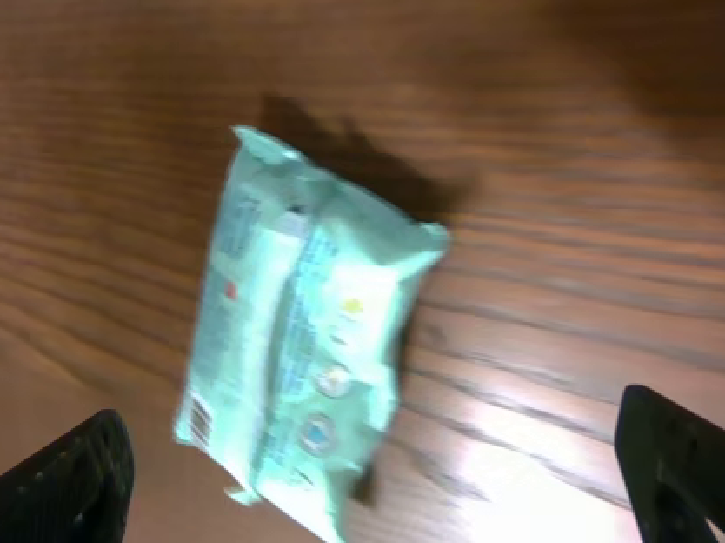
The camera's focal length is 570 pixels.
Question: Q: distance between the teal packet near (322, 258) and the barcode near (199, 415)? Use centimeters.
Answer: around 7.7 cm

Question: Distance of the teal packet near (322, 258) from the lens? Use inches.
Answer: around 6.4 in

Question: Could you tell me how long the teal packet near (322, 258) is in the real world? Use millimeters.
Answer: around 113 mm

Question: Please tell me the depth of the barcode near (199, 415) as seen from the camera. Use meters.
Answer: around 0.193 m

